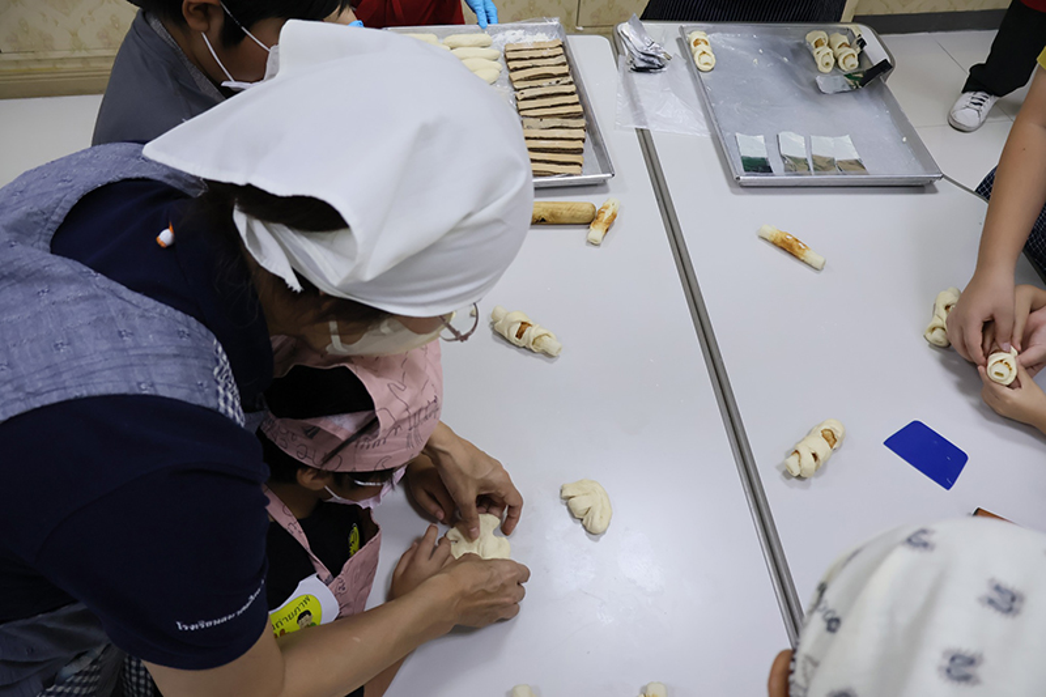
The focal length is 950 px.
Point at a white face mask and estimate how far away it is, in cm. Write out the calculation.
Location: (381, 340)
Endpoints: (327, 347), (438, 335)
Span in the image = sqrt((438 - 327)**2 + (347 - 335)**2) = 112 px
Actual span ~ 11.3 cm
Depth = focal length * actual span / span in the image = 950 * 11.3 / 112 = 95.8 cm
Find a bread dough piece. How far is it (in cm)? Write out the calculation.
Location: (524, 331)
Endpoints: (494, 306), (557, 355)
Span in the image = sqrt((557 - 494)**2 + (355 - 306)**2) = 80 px
Actual span ~ 11.5 cm
Depth = focal length * actual span / span in the image = 950 * 11.5 / 80 = 136.6 cm
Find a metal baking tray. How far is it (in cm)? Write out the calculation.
Location: (799, 107)
Endpoints: (679, 39), (940, 173)
Span in the image = sqrt((940 - 679)**2 + (173 - 39)**2) = 293 px
Actual span ~ 56.6 cm
Depth = focal length * actual span / span in the image = 950 * 56.6 / 293 = 183.5 cm
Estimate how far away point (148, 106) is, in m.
1.323
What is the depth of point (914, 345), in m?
1.427
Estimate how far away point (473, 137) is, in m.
0.851
